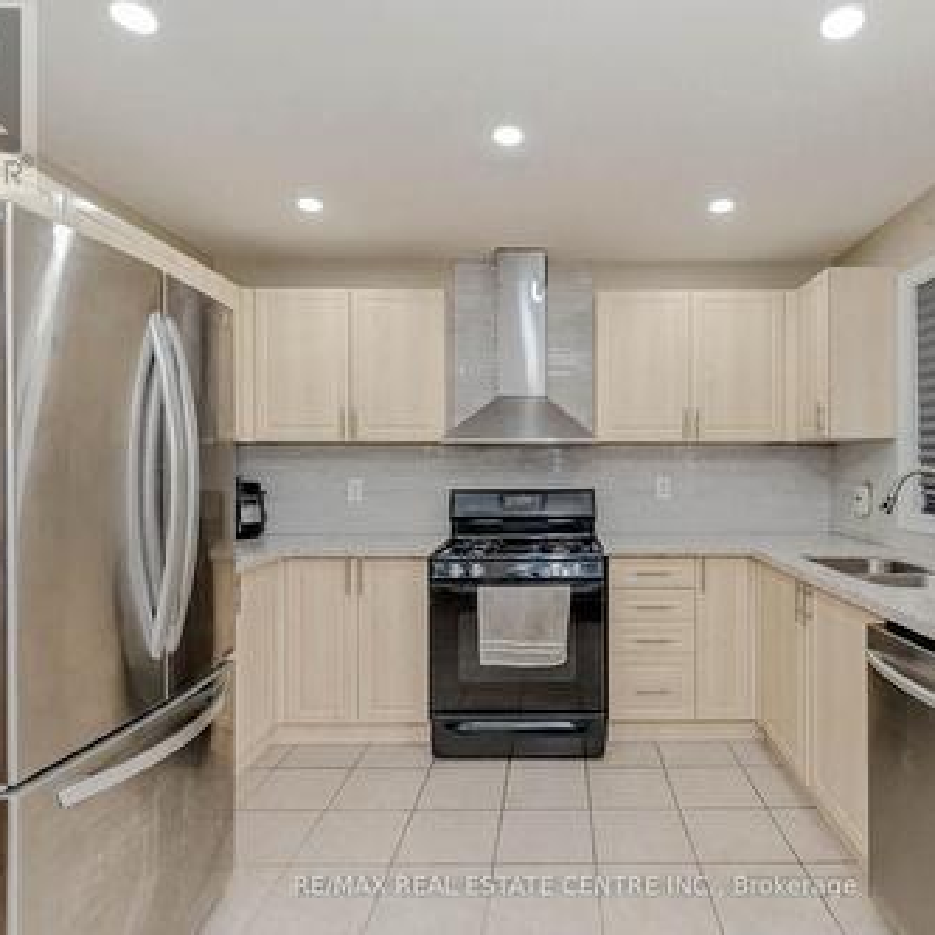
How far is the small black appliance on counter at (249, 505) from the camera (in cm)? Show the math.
Edge pixels: (251, 479), (251, 540)
Actual size ≈ 31.2 cm
Apparent size = 540 - 479 = 61 px
Focal length ≈ 740 px
Distance from the camera = focal length × actual size / apparent size = 740 × 31.2 / 61 = 378.5 cm
